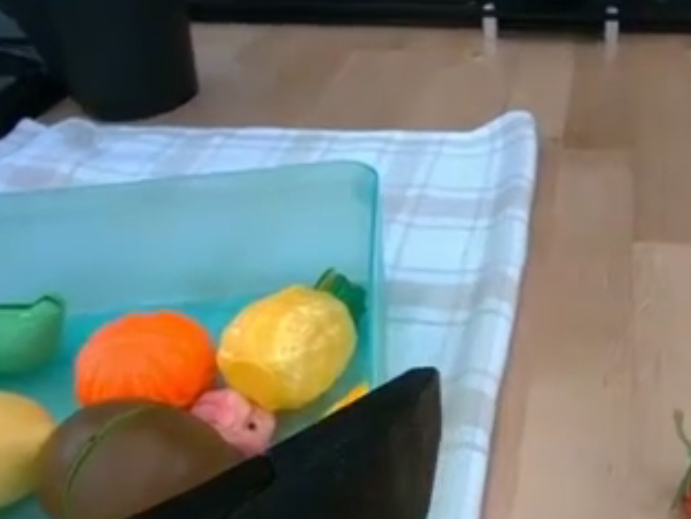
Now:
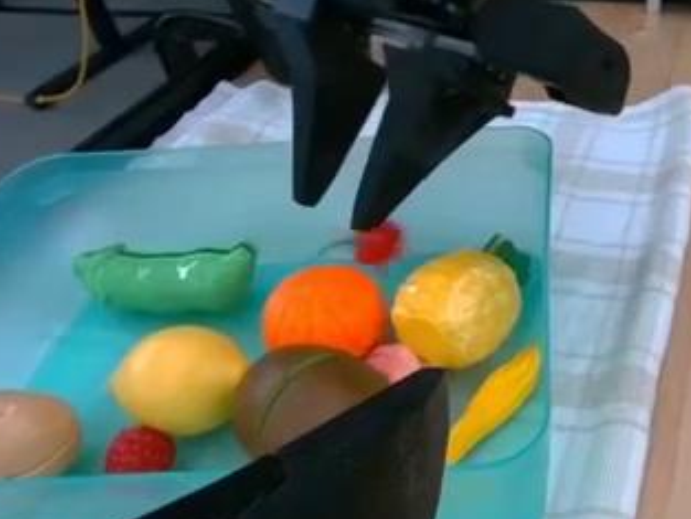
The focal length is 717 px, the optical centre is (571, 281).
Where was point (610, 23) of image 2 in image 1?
[447, 49]
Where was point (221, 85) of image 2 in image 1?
[24, 123]
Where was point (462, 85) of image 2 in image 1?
moved
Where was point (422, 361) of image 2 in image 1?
[254, 404]
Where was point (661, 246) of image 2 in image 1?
[497, 269]
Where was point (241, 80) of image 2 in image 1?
[48, 117]
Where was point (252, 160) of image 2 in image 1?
[60, 205]
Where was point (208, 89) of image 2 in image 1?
[7, 128]
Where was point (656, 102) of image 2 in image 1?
[492, 128]
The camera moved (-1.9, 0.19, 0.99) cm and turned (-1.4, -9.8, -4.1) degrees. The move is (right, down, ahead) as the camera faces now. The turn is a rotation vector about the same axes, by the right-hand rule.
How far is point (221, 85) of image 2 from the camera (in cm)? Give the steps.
Match in image 1: (24, 123)
Lens distortion: too large to triangulate
Estimated depth ≈ 53.6 cm
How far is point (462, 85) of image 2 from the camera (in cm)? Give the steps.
Match in image 1: it moved, so can't triangulate
Estimated depth ≈ 27.1 cm
